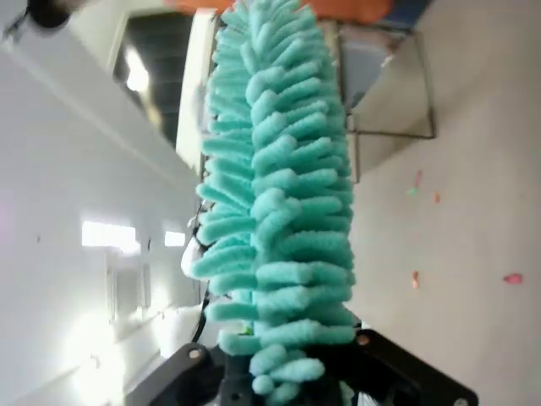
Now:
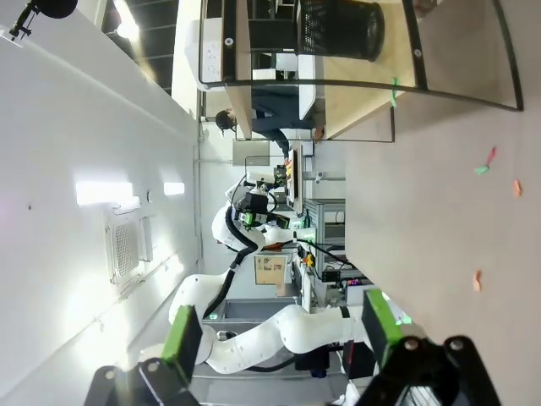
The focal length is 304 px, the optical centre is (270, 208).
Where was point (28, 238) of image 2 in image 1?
[34, 269]
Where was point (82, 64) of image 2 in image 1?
[94, 113]
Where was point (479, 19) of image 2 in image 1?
[408, 71]
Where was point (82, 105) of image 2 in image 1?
[92, 151]
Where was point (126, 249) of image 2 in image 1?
[126, 293]
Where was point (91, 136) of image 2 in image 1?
[99, 182]
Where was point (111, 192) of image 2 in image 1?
[114, 237]
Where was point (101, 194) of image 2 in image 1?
[104, 237]
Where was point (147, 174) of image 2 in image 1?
[149, 224]
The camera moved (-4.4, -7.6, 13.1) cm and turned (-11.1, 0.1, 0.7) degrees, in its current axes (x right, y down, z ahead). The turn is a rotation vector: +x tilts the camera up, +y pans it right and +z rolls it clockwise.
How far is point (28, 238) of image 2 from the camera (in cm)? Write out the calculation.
Match in image 1: (34, 269)
Lens distortion: too large to triangulate
Estimated depth: about 148.2 cm
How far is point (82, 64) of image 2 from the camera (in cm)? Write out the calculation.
Match in image 1: (94, 113)
Lens distortion: too large to triangulate
Estimated depth: about 194.0 cm
